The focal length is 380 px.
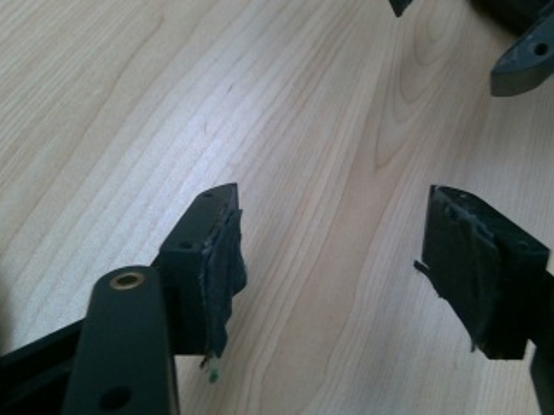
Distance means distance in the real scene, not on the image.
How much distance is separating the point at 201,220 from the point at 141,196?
0.081 meters

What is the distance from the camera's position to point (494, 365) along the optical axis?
15.8cm

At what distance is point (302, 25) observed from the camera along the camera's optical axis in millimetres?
203

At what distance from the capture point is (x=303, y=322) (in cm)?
15.0

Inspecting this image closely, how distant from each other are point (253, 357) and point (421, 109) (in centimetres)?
15.0

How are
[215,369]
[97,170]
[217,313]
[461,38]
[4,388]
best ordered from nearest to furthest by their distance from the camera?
1. [4,388]
2. [217,313]
3. [215,369]
4. [97,170]
5. [461,38]

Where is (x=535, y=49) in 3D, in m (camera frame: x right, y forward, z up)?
(0.068, 0.094, 0.041)

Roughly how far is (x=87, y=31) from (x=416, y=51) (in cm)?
17.2

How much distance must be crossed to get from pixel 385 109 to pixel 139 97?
120 mm

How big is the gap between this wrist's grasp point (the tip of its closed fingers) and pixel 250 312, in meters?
0.060

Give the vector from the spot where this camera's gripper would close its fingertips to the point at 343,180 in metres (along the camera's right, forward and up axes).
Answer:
(0.016, 0.064, 0.015)

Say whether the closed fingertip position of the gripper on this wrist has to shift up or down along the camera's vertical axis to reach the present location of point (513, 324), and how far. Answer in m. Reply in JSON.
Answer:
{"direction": "down", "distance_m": 0.023}

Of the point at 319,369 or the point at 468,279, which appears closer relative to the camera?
the point at 468,279

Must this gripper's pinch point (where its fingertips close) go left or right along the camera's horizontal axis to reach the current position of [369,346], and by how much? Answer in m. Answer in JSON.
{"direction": "right", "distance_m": 0.022}

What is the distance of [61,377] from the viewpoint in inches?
2.45

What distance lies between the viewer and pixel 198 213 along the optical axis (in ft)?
0.292

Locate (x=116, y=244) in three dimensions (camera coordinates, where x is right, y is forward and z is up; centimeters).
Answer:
(-6.2, 14.8, -1.4)

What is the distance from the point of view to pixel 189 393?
0.443ft

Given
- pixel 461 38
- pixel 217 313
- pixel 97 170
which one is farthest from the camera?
pixel 461 38

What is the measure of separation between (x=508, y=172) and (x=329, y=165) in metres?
0.101

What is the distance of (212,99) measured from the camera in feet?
0.583

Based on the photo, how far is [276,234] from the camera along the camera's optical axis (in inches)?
6.32

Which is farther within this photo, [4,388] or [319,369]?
[319,369]

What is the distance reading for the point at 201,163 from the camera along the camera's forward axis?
0.166 m

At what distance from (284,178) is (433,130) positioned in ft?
0.288

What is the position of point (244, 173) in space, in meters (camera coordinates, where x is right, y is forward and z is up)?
(-0.014, 0.168, 0.015)

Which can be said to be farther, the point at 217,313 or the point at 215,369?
the point at 215,369
